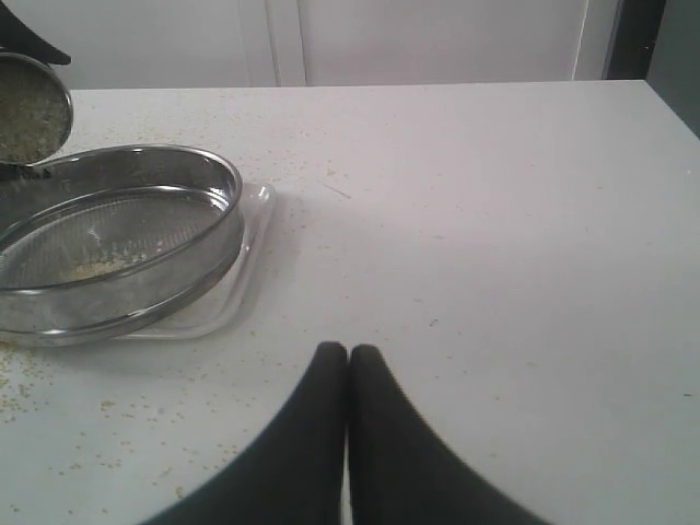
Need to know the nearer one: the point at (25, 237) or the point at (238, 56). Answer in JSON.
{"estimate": "point at (25, 237)"}
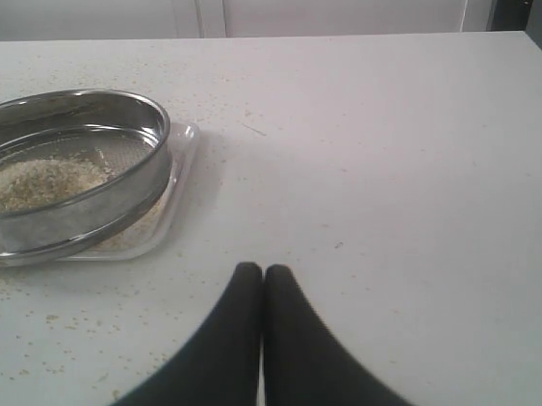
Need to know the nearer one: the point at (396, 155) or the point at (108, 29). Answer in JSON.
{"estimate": "point at (396, 155)"}
